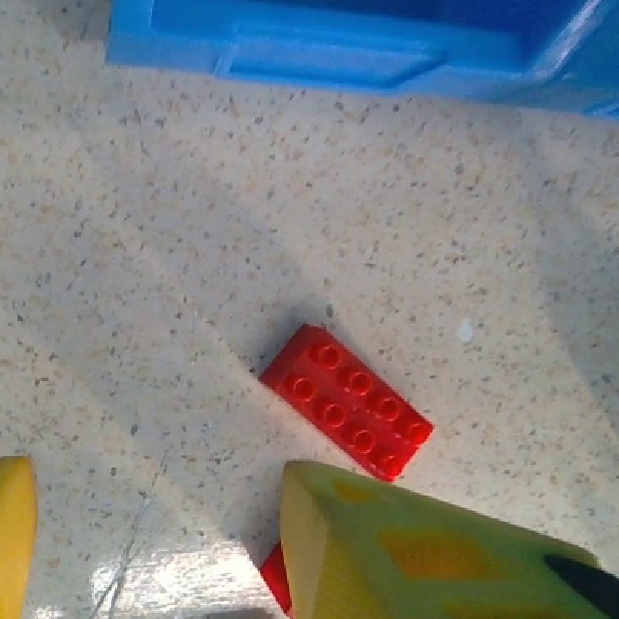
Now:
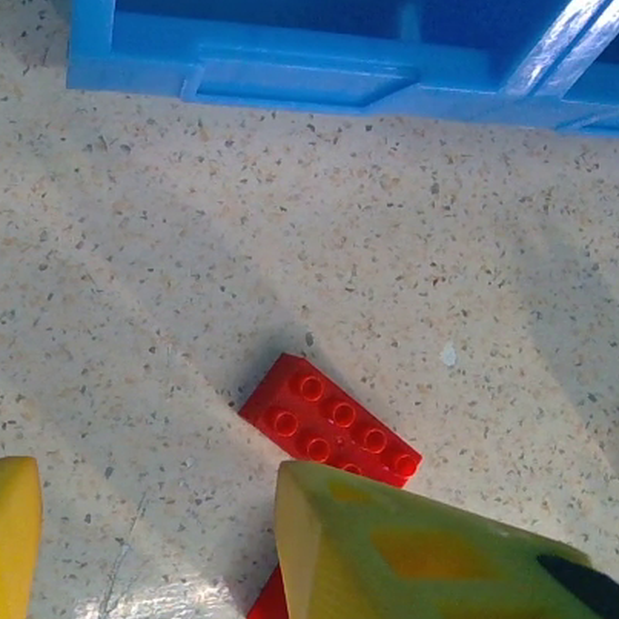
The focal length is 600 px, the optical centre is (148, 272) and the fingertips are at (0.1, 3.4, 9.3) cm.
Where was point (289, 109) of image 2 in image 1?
[319, 88]
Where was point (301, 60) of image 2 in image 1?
[333, 40]
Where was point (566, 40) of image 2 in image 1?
[593, 25]
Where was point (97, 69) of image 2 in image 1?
[135, 45]
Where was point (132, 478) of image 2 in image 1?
[156, 436]
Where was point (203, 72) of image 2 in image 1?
[237, 51]
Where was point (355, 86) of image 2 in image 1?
[384, 67]
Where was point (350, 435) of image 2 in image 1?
[365, 403]
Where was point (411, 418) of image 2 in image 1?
[425, 390]
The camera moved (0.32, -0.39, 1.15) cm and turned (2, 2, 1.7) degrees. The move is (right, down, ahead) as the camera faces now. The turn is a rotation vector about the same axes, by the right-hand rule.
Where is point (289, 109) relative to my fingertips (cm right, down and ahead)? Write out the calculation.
In image 1: (319, 88)
Lens distortion: small
Corrected for the turn = (319, 88) rotated by (-2, -2, -1.7) degrees = (290, 108)
Shift in x = 290 − 289 = 1 px, too small to triangulate
Depth by eye ≈ 22.0 cm
Right of the camera = (x − centre x) × depth ÷ focal length = (289 − 148) × 22.0 ÷ 600 = 5.2 cm
Down from the camera = (y − centre y) × depth ÷ focal length = (109 − 272) × 22.0 ÷ 600 = -6.0 cm
From the fingertips = (right, down, depth) − fingertips = (5.2, -6.0, 22.0) − (0.1, 3.4, 9.3) = (5.1, -9.4, 12.7) cm
Is that point where the fingertips would close? no
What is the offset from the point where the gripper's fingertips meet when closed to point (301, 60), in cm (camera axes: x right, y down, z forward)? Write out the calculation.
In image 1: (333, 40)
Lens distortion: small
Corrected for the turn = (333, 40) rotated by (-2, -2, -1.7) degrees = (302, 61)
Shift in x = 302 − 301 = 1 px, too small to triangulate
Depth by eye ≈ 18.4 cm
Right of the camera = (x − centre x) × depth ÷ focal length = (301 − 148) × 18.4 ÷ 600 = 4.7 cm
Down from the camera = (y − centre y) × depth ÷ focal length = (60 − 272) × 18.4 ÷ 600 = -6.5 cm
From the fingertips = (right, down, depth) − fingertips = (4.7, -6.5, 18.4) − (0.1, 3.4, 9.3) = (4.6, -9.9, 9.1) cm
Is that point where the fingertips would close? no
